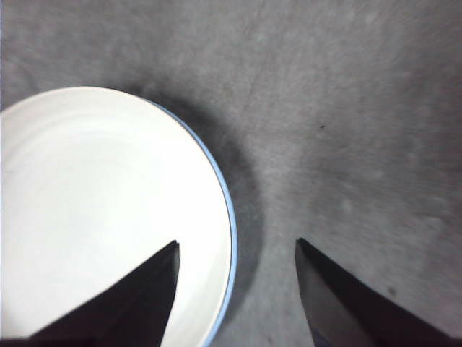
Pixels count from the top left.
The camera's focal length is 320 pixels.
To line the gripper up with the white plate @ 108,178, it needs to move 9.1 cm left.
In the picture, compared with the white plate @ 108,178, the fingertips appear lower.
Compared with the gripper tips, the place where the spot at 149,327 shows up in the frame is lower.
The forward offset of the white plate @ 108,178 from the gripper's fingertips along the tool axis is 10.8 cm.
